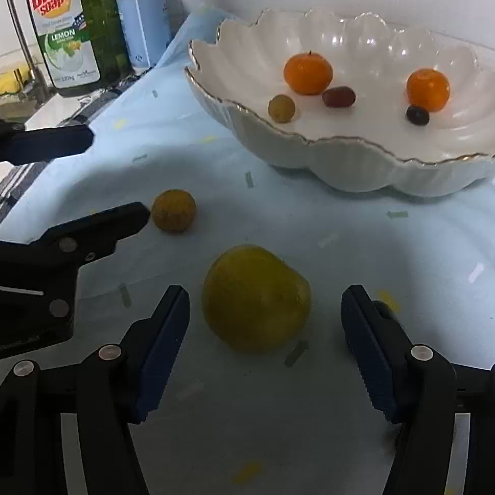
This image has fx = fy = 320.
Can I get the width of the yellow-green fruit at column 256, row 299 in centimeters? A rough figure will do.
A gripper closing on the yellow-green fruit at column 256, row 299 needs an opening of about 4 centimeters.
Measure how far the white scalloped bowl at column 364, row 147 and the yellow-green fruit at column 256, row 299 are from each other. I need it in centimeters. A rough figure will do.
distance from the white scalloped bowl at column 364, row 147 to the yellow-green fruit at column 256, row 299 is roughly 8 centimeters
